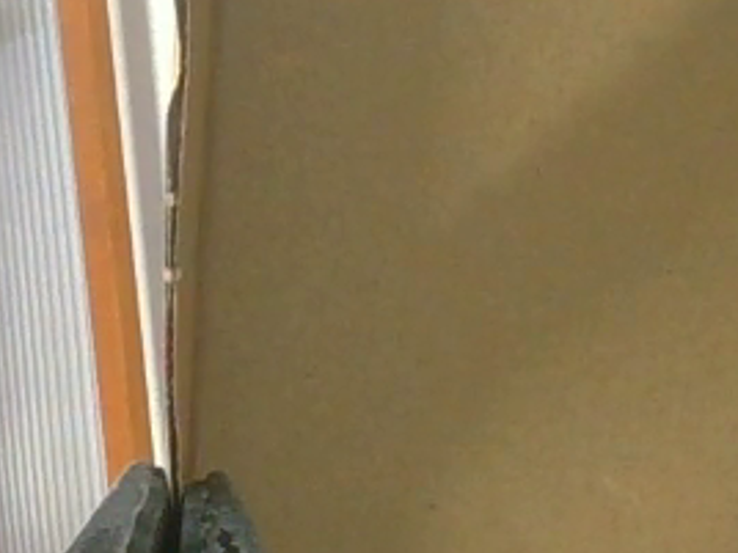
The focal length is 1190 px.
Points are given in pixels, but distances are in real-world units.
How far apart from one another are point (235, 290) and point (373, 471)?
0.04m

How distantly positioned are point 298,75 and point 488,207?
31 mm

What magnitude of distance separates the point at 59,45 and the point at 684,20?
0.28m

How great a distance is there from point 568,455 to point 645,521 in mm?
21

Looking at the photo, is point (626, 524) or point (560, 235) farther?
point (626, 524)

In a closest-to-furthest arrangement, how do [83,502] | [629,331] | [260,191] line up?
1. [260,191]
2. [629,331]
3. [83,502]

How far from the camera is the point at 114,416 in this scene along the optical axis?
39.5 cm

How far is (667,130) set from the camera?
0.16 m

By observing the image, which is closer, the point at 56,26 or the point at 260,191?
the point at 260,191

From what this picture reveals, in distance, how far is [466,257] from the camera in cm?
15.8

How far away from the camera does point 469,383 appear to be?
0.16 meters

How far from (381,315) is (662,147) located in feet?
0.14

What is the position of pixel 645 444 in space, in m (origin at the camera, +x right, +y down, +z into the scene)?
(0.040, 0.025, 0.181)

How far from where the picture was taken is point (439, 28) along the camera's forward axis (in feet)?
0.48

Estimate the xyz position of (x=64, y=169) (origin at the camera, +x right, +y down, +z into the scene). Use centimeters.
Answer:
(-10.9, -3.8, 41.8)

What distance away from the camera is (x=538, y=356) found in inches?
6.58

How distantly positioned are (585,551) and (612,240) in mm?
50

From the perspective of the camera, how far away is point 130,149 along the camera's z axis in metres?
0.39

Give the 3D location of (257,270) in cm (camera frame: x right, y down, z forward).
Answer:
(-1.4, -0.1, 14.7)

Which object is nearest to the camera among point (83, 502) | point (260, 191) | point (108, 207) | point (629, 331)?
point (260, 191)

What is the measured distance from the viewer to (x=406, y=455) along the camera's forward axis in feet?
0.54

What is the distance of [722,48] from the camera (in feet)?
0.53

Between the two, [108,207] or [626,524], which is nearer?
[626,524]
